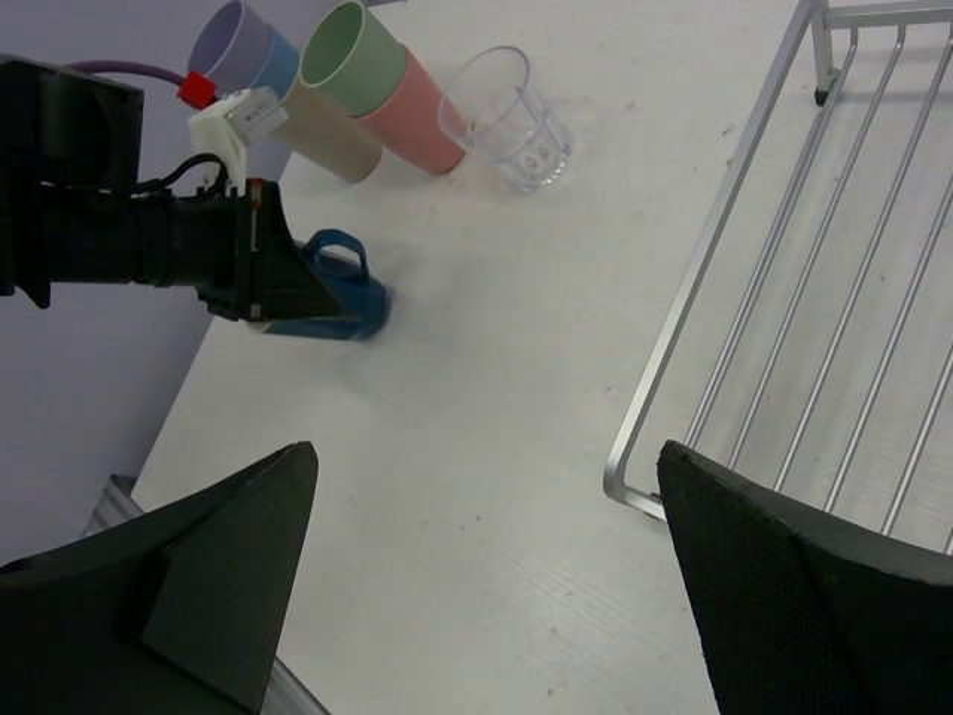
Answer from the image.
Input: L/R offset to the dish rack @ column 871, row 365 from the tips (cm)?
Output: 21.4 to the right
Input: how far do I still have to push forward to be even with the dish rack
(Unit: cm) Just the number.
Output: 12.5
